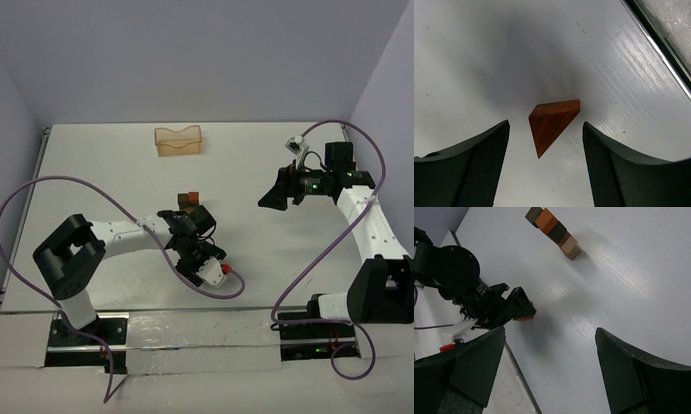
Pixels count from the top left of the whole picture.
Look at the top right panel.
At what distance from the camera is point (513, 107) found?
169 mm

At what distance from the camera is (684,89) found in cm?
13.9

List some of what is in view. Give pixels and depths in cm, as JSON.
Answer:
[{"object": "reddish-brown wedge", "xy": [553, 123], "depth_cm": 13.5}, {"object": "dark rail", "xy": [658, 39], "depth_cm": 12.9}]

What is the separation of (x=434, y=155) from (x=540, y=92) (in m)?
0.100

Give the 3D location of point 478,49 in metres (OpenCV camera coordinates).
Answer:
(-0.067, -0.051, 0.153)

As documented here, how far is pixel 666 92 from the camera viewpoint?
0.142m

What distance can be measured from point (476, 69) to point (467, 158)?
0.349ft

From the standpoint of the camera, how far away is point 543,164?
0.618 feet

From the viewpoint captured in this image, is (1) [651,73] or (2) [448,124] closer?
(1) [651,73]

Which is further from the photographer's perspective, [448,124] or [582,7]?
[448,124]

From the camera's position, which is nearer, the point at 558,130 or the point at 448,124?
the point at 558,130

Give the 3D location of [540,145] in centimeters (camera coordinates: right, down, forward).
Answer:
(-1.0, 3.5, 14.5)

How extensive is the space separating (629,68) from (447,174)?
5.56 inches

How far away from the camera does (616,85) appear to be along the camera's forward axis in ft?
0.480

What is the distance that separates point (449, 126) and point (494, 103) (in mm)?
66

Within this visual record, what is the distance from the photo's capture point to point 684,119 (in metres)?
0.148

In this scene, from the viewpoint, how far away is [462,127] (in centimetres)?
18.7

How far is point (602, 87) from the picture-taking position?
0.149 metres
